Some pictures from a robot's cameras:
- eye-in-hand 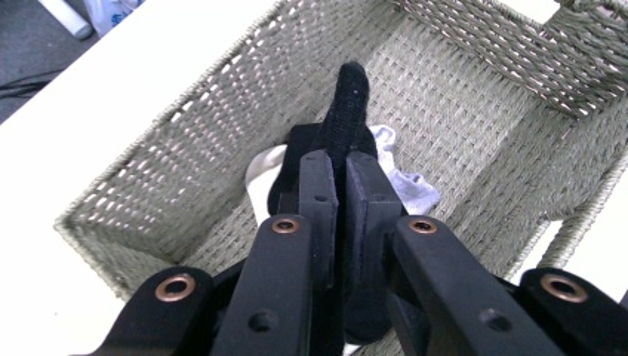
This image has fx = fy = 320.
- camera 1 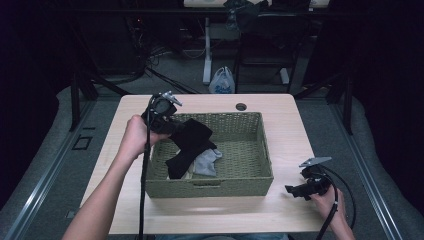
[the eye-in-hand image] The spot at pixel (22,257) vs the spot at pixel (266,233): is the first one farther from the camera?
Yes
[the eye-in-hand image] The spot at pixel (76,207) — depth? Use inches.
8.4 inches
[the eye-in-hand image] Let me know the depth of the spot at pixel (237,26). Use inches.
15.4 inches
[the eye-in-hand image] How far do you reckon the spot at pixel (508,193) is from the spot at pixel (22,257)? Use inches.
19.4 inches
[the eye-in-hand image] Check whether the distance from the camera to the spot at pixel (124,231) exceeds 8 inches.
Yes
